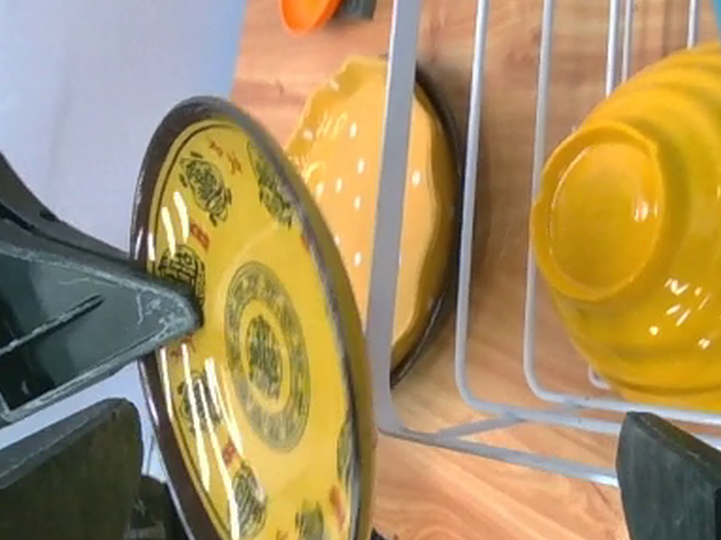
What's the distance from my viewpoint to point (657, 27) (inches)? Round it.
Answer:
13 in
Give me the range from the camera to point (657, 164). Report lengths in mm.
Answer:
224 mm
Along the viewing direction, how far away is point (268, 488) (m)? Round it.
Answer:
0.24 m
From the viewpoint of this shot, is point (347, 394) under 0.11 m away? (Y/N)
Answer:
N
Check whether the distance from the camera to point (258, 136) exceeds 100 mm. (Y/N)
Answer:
Y
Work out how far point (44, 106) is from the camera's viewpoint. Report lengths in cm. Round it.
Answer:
72 cm
